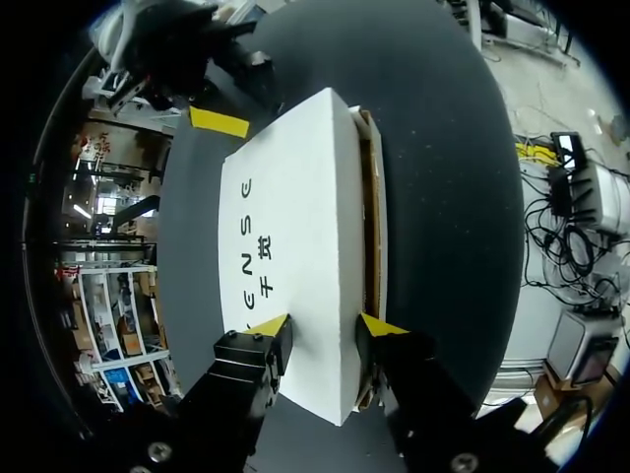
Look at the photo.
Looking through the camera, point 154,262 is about 1875 mm away.
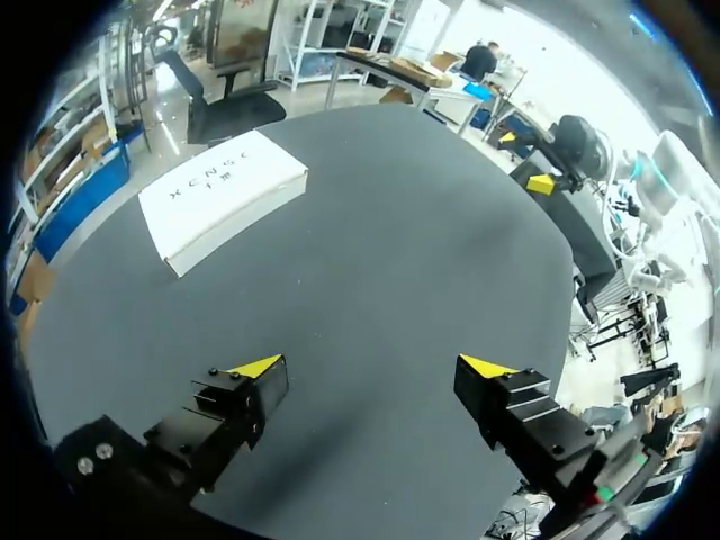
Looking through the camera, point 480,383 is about 80 mm away.
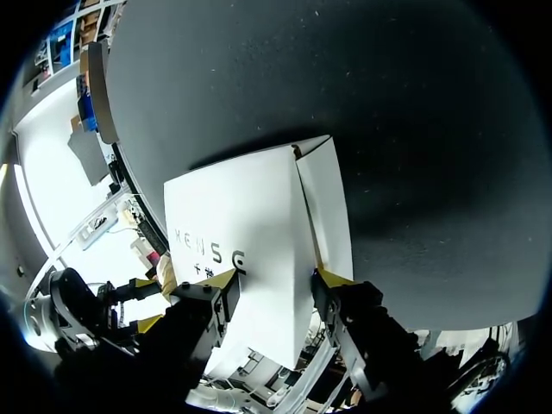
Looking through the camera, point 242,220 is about 111 mm away.
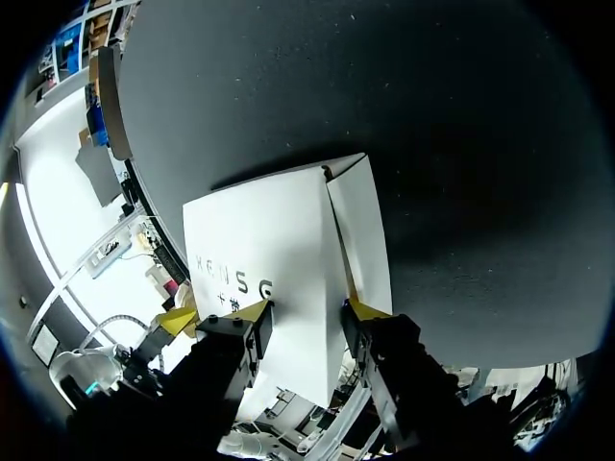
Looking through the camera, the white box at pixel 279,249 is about 103 mm away.
